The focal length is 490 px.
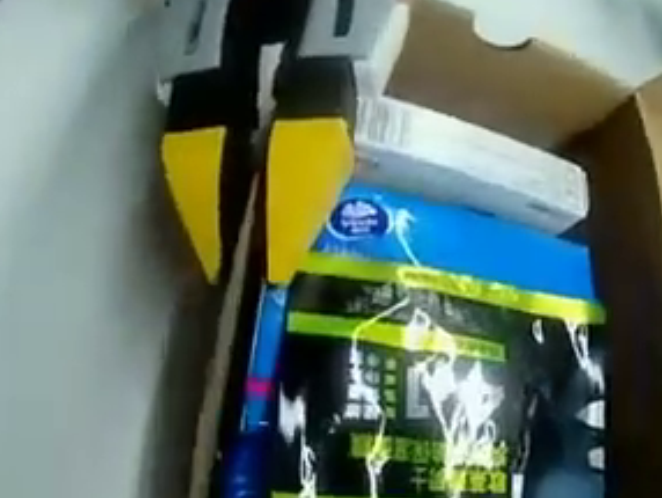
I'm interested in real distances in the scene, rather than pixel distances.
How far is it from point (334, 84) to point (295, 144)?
21mm

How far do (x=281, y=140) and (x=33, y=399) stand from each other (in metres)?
0.17

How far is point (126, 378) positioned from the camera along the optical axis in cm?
21.6

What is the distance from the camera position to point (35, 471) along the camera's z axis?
0.614ft

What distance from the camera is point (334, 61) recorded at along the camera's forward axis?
0.446 ft

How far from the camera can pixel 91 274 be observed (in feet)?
0.73

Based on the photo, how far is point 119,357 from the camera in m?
0.22

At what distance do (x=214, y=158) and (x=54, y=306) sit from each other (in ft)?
0.43

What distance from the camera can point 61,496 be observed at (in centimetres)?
18.6

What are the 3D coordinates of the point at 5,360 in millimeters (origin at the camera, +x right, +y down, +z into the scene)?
(-162, 43, 198)

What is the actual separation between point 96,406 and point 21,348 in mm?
49

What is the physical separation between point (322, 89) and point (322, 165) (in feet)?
0.07

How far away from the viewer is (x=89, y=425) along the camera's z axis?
204 mm

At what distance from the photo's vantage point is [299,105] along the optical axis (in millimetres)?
138

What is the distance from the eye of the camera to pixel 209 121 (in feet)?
0.48

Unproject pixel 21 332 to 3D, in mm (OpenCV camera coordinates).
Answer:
(-153, 30, 204)

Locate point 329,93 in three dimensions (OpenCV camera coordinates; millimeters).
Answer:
(-1, -45, 137)
